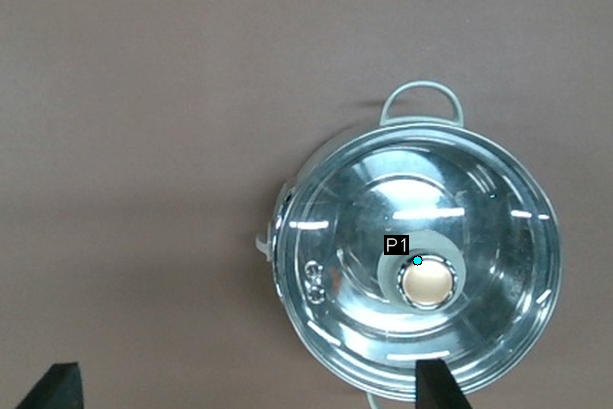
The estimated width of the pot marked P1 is 241 millimetres.
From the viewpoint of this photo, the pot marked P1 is 439 millimetres away.
